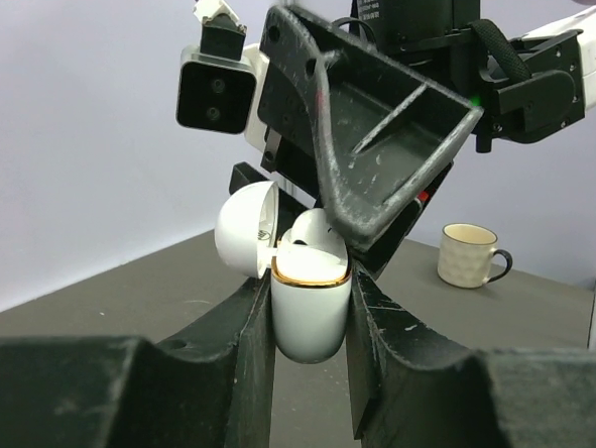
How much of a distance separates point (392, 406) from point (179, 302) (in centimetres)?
61.0

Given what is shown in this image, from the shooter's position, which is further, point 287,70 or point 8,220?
point 8,220

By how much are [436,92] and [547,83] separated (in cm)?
13.3

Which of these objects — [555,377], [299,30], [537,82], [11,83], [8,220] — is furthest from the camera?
[8,220]

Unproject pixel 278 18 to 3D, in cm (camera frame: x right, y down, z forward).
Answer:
(-0.8, -8.8, 16.8)

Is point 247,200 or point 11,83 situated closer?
point 247,200

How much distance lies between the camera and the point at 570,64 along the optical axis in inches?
9.49

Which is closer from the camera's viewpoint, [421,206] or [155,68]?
[421,206]

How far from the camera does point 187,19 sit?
2.445 ft

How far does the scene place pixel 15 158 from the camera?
1.927 ft

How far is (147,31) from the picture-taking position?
691 millimetres

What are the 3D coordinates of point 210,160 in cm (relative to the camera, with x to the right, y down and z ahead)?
(-19.4, -13.9, 87.5)

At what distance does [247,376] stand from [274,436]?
1.226 feet

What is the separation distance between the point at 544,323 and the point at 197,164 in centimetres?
70.2

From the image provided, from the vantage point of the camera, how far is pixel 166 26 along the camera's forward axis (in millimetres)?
718

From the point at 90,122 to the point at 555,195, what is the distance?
83.3 cm

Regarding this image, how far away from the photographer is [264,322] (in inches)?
3.95

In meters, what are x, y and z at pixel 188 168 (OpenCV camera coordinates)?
(-0.231, -0.118, 0.833)

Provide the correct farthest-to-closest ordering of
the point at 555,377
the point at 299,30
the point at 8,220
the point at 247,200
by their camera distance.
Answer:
1. the point at 8,220
2. the point at 299,30
3. the point at 247,200
4. the point at 555,377

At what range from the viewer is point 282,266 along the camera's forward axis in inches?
4.54

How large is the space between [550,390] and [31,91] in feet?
2.357

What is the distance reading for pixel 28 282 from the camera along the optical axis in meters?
0.642

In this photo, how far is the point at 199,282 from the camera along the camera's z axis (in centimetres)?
67.9
